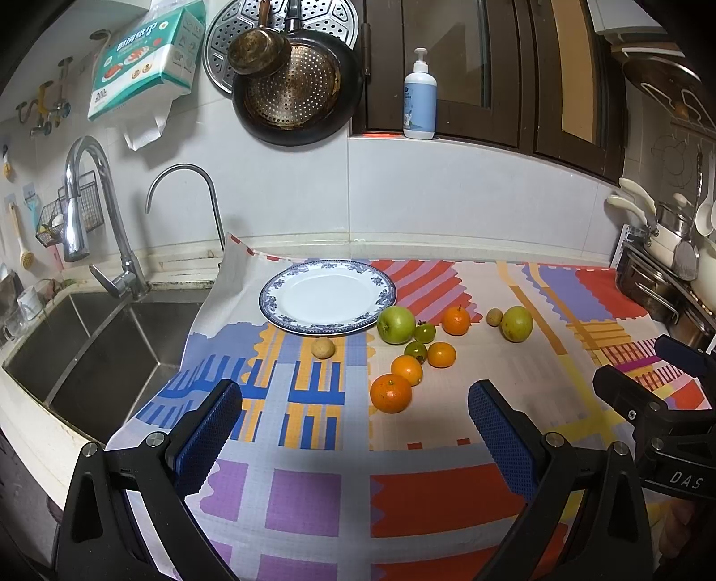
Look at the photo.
Figure out the depth difference between the green apple seen at (396, 324) and the closer cloth seen at (309, 487)
13 cm
what is distance between the green apple seen at (396, 324) and the plate seen at (328, 297)
15 cm
I need to know: is point (405, 331) over 50 cm from the camera?
No
Work out which of point (160, 411) and the plate seen at (328, 297) is closer to the camera.
Point (160, 411)
How far is point (206, 384) from the cloth seen at (309, 487)?
18 cm
